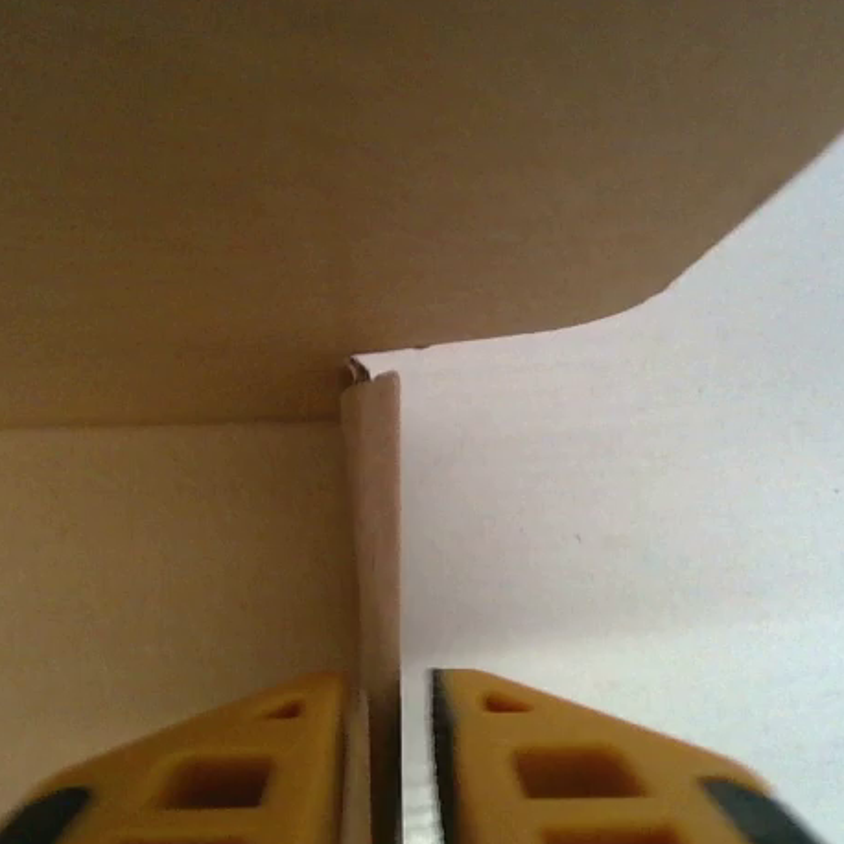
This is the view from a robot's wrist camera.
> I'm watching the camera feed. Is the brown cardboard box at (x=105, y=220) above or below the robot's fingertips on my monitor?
Above.
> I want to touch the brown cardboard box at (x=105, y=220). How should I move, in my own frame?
Left: 25mm; up: 63mm; back: 9mm.
